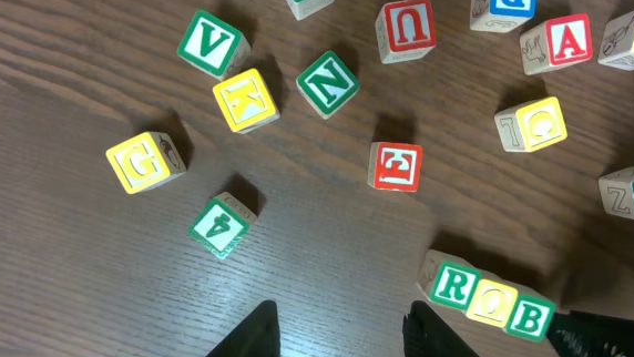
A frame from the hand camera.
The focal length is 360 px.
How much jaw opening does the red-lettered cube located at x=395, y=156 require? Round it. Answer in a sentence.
For the red-lettered cube located at x=395, y=156, the width is 3 centimeters.
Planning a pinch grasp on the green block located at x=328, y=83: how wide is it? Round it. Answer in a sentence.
The estimated width of the green block located at x=328, y=83 is 3 centimeters.
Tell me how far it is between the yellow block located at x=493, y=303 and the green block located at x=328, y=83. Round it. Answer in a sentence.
From the yellow block located at x=493, y=303 to the green block located at x=328, y=83 it is 19 centimeters.
